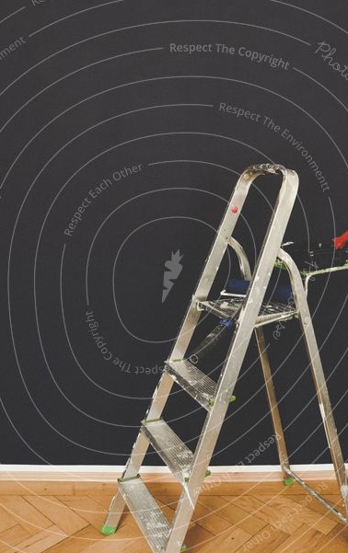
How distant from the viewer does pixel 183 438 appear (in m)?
1.95

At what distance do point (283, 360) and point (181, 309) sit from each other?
16.9 inches

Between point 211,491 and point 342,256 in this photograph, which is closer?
point 342,256

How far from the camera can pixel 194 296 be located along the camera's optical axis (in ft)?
5.40

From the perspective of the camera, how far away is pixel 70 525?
1.77 meters

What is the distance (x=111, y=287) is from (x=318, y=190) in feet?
2.62

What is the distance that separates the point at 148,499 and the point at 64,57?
145 centimetres

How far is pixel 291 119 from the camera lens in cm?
177

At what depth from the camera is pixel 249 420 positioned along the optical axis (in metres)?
1.94

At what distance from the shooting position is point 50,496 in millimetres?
1925

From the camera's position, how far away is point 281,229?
4.58 ft

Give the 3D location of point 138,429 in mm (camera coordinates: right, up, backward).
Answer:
(-134, -579, -1929)

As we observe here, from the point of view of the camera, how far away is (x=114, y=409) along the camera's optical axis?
1.92 metres

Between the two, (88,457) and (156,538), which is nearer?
(156,538)

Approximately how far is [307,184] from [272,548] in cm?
123

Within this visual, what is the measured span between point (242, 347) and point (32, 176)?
0.94 metres

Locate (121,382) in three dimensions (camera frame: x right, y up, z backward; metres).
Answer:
(-0.19, -0.39, -1.90)

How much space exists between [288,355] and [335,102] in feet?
2.95

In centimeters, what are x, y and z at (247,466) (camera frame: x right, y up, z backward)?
(28, -74, -196)

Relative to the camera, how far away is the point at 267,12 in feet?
5.60

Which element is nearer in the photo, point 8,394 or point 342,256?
point 342,256
